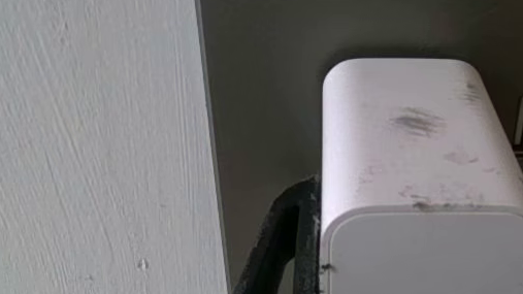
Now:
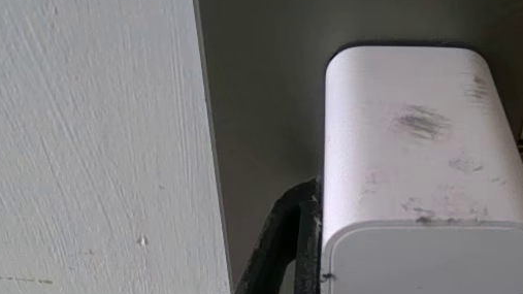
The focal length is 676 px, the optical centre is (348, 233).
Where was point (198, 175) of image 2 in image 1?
[199, 193]
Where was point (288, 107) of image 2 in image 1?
[286, 114]
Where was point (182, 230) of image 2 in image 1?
[182, 252]
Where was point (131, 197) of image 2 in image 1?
[133, 217]
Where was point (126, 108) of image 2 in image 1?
[130, 123]
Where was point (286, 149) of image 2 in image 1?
[285, 158]
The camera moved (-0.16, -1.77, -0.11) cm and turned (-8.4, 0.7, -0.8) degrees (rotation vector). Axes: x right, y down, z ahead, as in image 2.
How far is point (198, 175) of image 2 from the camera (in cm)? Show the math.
Match in image 1: (199, 193)
Lens distortion: small
Corrected for the turn = (199, 193) rotated by (8.4, -0.7, 0.8) degrees = (189, 89)
Shift in y = 89 - 175 = -86 px
Pixels from centre = 89 - 233 = -144 px
Depth = (focal length × move down - pixels from centre × move ahead) / shift = (676 × (-1.77) - (-144) × (-0.11)) / (-86) = (-1196.52 - 15.84) / (-86) = -1212.36 / (-86) = 14.1 cm
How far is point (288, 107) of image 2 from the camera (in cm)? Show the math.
Match in image 1: (286, 114)
Lens distortion: small
Corrected for the turn = (286, 114) rotated by (8.4, -0.7, 0.8) degrees = (278, 7)
Shift in y = 7 - 107 = -100 px
Pixels from centre = 7 - 233 = -226 px
Depth = (focal length × move down - pixels from centre × move ahead) / shift = (676 × (-1.77) - (-226) × (-0.11)) / (-100) = (-1196.52 - 24.86) / (-100) = -1221.38 / (-100) = 12.2 cm
